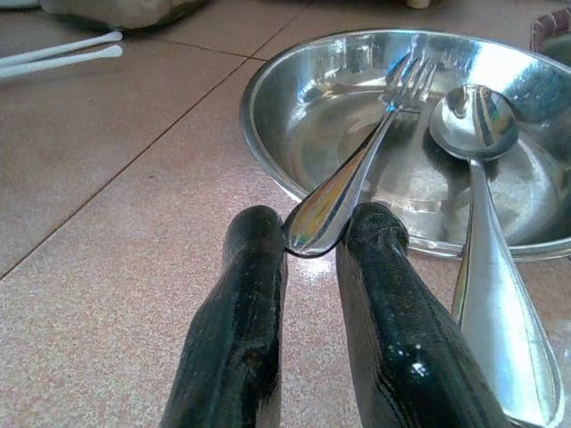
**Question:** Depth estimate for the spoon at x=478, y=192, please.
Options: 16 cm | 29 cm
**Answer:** 16 cm

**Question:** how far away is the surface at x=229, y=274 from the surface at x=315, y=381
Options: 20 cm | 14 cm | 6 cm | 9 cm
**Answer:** 6 cm

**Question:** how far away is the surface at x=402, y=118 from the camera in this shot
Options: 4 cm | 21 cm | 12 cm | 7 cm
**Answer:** 21 cm

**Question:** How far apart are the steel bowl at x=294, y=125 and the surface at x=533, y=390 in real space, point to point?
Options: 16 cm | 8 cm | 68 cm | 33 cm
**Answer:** 16 cm

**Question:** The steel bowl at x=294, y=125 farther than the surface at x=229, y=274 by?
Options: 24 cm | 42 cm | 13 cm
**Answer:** 13 cm

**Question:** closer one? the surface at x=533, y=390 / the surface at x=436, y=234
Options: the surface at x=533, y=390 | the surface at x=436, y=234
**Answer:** the surface at x=533, y=390

